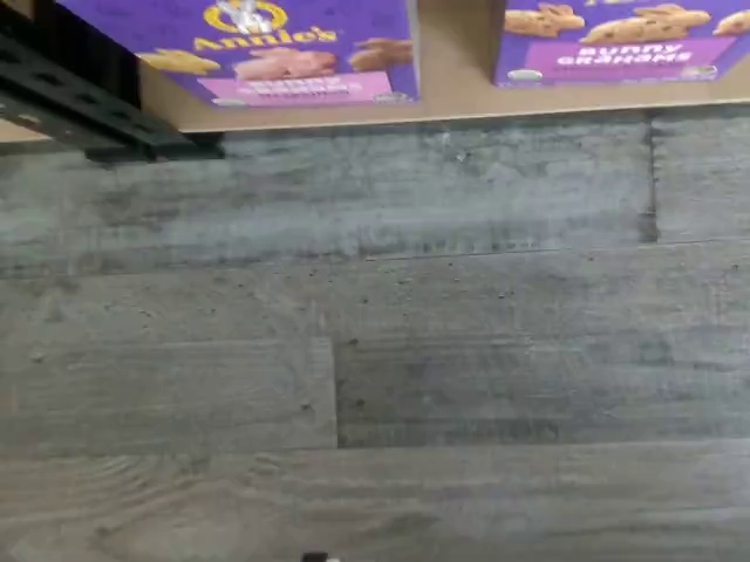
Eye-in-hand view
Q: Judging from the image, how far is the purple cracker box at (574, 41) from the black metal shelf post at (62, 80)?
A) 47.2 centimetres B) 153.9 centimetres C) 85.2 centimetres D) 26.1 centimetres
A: D)
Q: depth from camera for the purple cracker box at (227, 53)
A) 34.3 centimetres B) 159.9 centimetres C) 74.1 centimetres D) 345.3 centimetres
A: A)
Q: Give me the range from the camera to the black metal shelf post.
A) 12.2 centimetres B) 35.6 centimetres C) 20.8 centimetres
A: B)
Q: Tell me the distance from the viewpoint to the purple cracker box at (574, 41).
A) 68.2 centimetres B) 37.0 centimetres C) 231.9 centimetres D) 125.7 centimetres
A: B)
